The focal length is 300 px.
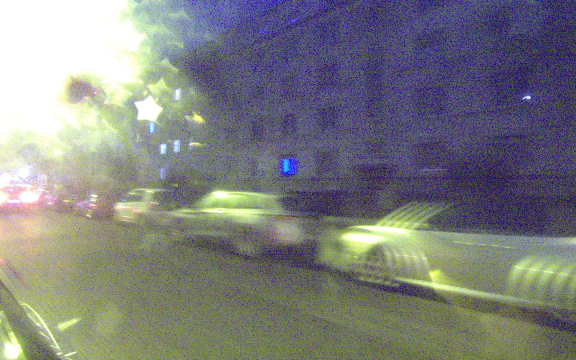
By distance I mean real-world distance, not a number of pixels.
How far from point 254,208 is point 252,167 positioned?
1998cm

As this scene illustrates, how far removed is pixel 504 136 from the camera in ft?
47.0

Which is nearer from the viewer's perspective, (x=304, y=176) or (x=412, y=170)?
(x=412, y=170)

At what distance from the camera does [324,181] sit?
68.3ft

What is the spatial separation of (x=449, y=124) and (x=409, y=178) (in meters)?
3.42

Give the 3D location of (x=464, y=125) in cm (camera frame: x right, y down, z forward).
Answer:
(933, -266, 1540)

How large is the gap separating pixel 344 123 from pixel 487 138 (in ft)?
26.8

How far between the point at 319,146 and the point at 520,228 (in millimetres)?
17214

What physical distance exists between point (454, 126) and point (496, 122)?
1786mm

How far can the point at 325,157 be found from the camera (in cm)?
2119

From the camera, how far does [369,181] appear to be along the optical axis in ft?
63.5

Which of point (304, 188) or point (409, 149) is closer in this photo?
point (409, 149)

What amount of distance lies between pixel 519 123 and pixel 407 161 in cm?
529

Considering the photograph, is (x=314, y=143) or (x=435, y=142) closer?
(x=435, y=142)

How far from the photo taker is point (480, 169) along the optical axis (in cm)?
1068

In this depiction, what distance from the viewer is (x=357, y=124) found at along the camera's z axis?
64.3ft

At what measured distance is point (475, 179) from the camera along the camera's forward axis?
1097 cm

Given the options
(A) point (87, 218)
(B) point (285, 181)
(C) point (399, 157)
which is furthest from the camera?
(B) point (285, 181)

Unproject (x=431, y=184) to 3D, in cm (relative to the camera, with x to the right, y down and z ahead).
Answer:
(808, 30, 1635)

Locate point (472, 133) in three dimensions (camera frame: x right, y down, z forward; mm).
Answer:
(9586, -2224, 15188)

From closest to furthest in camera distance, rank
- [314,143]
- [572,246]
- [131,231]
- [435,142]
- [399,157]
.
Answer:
[572,246]
[131,231]
[435,142]
[399,157]
[314,143]

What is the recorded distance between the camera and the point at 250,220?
20.5 ft

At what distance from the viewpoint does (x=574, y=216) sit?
3.34 metres
